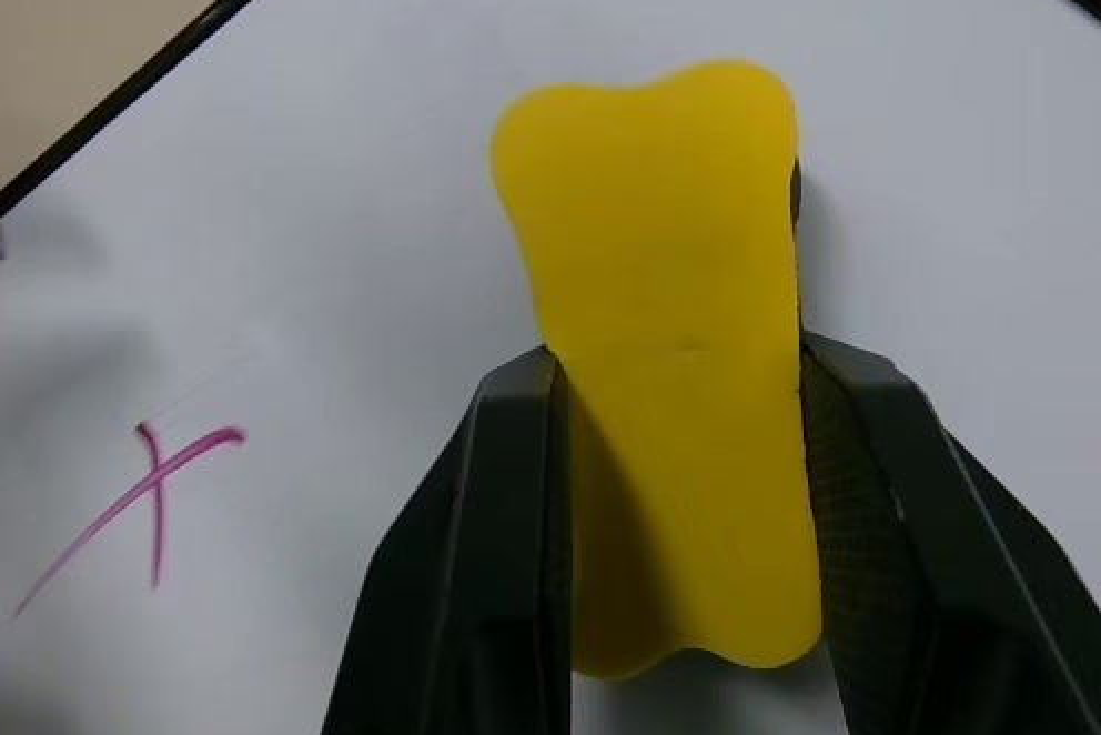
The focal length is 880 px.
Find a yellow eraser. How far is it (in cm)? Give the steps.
Position in the image: (644, 196)
Edge pixels: (640, 88), (681, 646)
Size in the image = sqrt((681 - 640)^2 + (646 - 88)^2) = 560 px
Actual size ≈ 6.1 cm
Depth = focal length * actual size / size in the image = 880 * 6.1 / 560 = 9.6 cm
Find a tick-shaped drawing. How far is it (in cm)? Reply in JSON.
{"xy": [152, 482], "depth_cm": 13.5}
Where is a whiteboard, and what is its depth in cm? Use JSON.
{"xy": [187, 323], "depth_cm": 14.1}
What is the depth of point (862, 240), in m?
0.12
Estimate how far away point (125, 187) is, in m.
0.15
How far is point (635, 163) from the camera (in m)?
0.10
